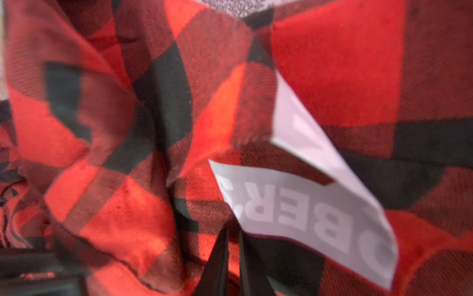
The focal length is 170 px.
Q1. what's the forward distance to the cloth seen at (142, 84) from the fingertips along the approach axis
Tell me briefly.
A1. That'd be 2.9 centimeters.

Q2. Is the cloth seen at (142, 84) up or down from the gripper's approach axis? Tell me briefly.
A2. Move the gripper up.

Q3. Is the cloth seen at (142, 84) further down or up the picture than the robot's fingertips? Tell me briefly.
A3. In the picture, the cloth seen at (142, 84) appears further up.

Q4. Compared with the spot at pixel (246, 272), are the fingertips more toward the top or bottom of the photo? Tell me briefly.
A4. The fingertips are closer to the top edge than the spot at pixel (246, 272).

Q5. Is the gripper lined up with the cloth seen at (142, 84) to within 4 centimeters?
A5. no

